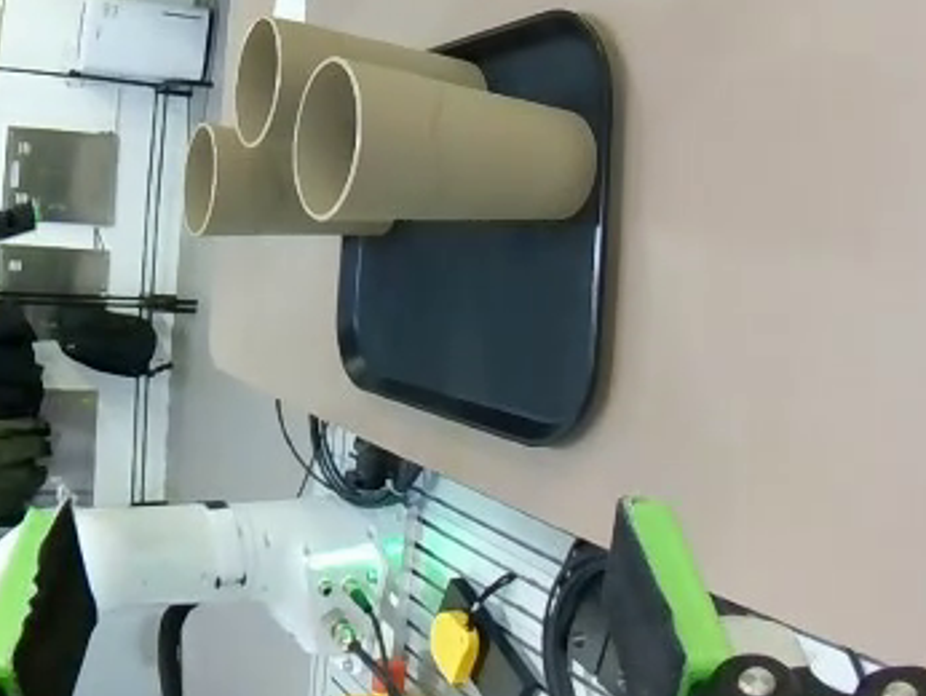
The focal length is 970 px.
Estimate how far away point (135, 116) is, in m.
4.423
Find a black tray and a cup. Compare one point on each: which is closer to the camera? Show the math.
Black tray: pixel (475, 322), depth: about 65.4 cm
Cup: pixel (392, 145), depth: about 47.7 cm
Depths: 47.7 < 65.4
Closer to the camera: cup
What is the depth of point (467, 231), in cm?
67.0
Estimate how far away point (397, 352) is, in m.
0.754
